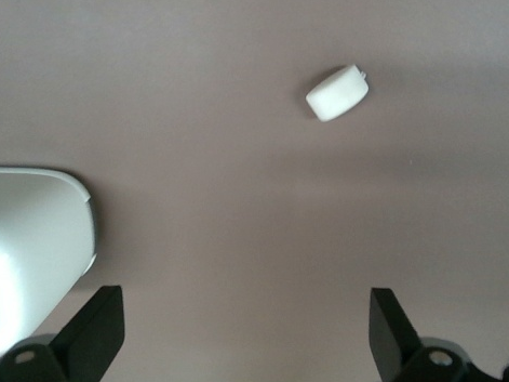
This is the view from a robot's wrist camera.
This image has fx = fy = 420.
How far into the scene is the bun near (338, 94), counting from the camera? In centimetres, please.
43.0 centimetres.
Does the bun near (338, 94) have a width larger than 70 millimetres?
No.
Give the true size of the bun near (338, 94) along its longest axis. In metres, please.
0.067 metres.
